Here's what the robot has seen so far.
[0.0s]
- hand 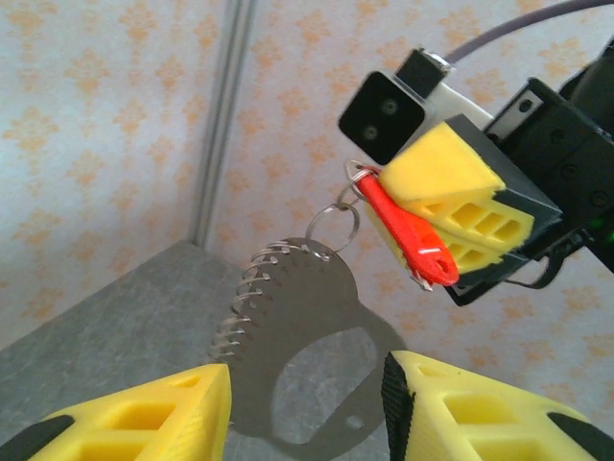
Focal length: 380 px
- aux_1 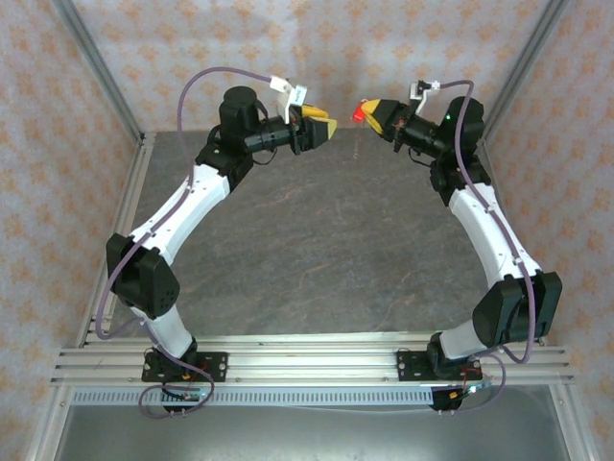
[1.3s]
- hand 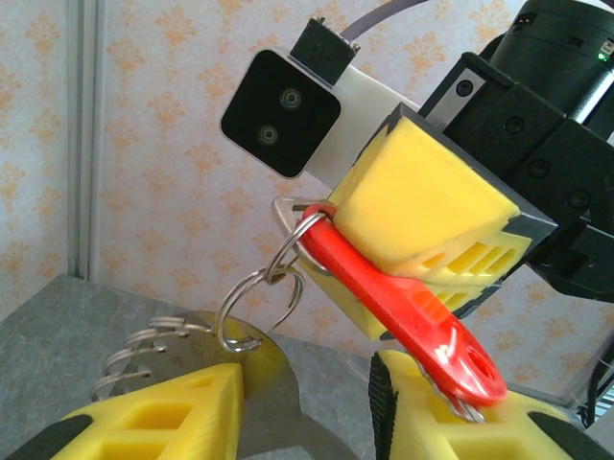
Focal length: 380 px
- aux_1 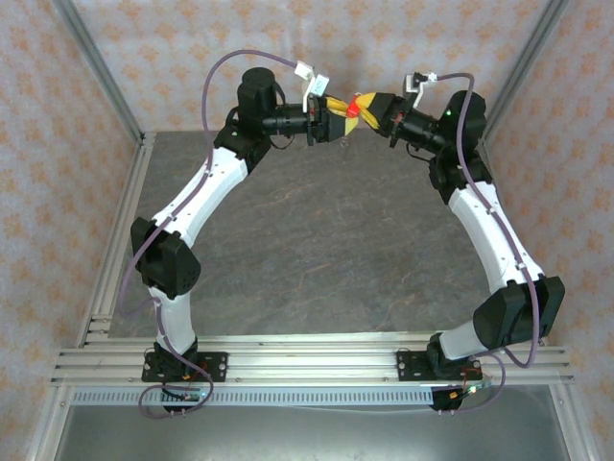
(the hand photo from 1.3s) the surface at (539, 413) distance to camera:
6.2 cm
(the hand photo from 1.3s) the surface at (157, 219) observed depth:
68.8 cm
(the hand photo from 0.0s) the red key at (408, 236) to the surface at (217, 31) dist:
62.2 cm
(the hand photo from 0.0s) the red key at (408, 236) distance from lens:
11.8 cm
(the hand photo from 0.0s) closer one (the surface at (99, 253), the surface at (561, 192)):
The surface at (561, 192)
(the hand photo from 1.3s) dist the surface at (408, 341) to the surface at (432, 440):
1.5 cm
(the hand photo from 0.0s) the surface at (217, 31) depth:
61.6 cm
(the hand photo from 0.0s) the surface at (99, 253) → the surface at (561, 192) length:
60.5 cm
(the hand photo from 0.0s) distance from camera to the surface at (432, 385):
7.3 cm
